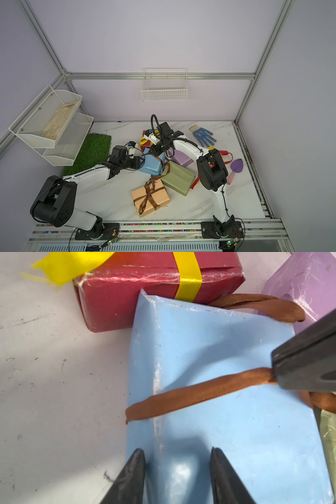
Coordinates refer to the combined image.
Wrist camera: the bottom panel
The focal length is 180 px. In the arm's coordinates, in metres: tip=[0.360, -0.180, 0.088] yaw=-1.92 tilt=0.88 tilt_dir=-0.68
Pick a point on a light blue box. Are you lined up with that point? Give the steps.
Light blue box: at (218, 367)
Spot straight below the gripper: (180, 458)
Offset right in the picture ≈ 0.024 m
Offset up in the picture ≈ 0.049 m
Picture right, in the arm's axes = (cos(yaw), sin(yaw)) = (cos(-1.92), sin(-1.92)) = (-0.342, -0.940)
Picture up, in the arm's axes = (-sin(yaw), cos(yaw)) = (0.940, -0.342)
Move = offset right × picture right + offset up × picture up = 0.024 × (-0.342, -0.940) + 0.049 × (0.940, -0.342) = (0.038, -0.039) m
New position = tip + move = (0.360, -0.180) + (0.038, -0.039) = (0.398, -0.219) m
Length of the move = √(0.038² + (-0.039)²) = 0.054 m
Lined up (within 0.02 m)? 0.054 ≥ 0.02, so no
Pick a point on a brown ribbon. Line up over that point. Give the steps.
Brown ribbon: at (191, 394)
Spot straight below the gripper: (180, 458)
Offset right in the picture ≈ 0.001 m
Offset up in the picture ≈ 0.030 m
Picture right, in the arm's axes = (cos(yaw), sin(yaw)) = (cos(-1.92), sin(-1.92)) = (-0.342, -0.940)
Picture up, in the arm's axes = (-sin(yaw), cos(yaw)) = (0.940, -0.342)
Move = offset right × picture right + offset up × picture up = 0.001 × (-0.342, -0.940) + 0.030 × (0.940, -0.342) = (0.028, -0.011) m
New position = tip + move = (0.360, -0.180) + (0.028, -0.011) = (0.388, -0.191) m
Length of the move = √(0.028² + (-0.011)²) = 0.030 m
Already lined up (within 0.02 m)? 0.030 ≥ 0.02, so no
